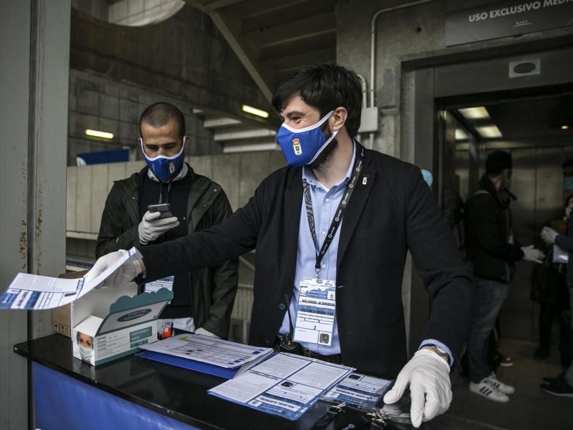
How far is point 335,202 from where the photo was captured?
174 centimetres

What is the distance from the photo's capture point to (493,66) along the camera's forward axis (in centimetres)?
327

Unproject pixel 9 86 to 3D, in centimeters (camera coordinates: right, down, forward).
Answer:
(-101, -47, 153)

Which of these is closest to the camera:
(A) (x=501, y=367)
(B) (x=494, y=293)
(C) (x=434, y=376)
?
(C) (x=434, y=376)

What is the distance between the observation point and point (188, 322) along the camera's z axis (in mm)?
2247

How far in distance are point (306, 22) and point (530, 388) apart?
4.81 meters

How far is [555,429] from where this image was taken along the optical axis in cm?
317

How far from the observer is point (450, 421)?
3297mm

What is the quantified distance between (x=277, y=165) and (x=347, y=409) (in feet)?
13.2

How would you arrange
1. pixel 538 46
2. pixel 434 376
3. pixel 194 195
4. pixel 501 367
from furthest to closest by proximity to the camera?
pixel 501 367, pixel 538 46, pixel 194 195, pixel 434 376

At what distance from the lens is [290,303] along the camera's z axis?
1663 millimetres

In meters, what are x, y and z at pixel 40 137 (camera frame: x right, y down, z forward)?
(-0.95, -0.30, 1.61)

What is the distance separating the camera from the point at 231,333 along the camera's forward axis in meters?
4.65

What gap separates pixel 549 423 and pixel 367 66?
3121mm

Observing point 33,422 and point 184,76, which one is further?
point 184,76

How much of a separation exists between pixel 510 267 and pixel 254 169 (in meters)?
2.92

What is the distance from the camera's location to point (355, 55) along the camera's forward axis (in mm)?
3656

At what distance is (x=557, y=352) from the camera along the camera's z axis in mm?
4882

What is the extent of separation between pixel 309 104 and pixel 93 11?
42.4 feet

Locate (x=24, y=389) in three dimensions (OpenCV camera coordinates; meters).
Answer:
(-1.01, 0.68, 1.62)

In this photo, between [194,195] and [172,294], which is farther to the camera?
[194,195]

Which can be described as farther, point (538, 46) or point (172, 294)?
point (538, 46)

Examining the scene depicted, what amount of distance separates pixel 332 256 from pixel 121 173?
5.90 metres
